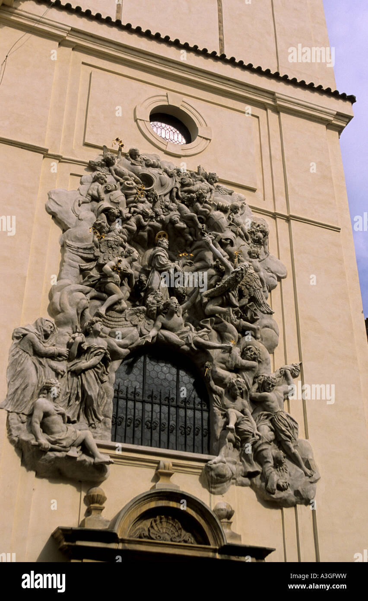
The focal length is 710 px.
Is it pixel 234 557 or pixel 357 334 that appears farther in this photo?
pixel 357 334

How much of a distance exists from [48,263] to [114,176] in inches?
73.7

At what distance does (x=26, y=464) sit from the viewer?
8.30m

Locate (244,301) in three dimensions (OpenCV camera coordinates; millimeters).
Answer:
(896, 10, 10539)

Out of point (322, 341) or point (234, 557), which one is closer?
point (234, 557)

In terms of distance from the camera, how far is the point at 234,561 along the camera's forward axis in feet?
27.6

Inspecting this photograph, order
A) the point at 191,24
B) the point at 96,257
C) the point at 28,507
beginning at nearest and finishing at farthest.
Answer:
1. the point at 28,507
2. the point at 96,257
3. the point at 191,24

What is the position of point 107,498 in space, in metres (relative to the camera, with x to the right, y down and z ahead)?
(-0.92, 2.38, 8.58)

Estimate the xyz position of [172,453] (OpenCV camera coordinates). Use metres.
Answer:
(-0.15, 1.96, 9.17)

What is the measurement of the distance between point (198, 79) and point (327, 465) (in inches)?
282

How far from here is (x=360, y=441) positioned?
10.2 metres

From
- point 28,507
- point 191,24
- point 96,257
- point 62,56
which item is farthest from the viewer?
point 191,24

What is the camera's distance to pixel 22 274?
9367mm

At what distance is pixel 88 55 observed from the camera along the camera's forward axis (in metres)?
12.2

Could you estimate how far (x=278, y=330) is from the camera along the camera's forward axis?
10.8 meters

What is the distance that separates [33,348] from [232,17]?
901cm

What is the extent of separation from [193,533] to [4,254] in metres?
4.28

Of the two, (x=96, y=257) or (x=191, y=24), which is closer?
(x=96, y=257)

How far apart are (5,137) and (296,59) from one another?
275 inches

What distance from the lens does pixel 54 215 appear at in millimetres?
10148

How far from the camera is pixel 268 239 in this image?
11727mm

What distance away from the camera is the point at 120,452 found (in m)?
8.89

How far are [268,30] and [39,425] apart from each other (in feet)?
33.5
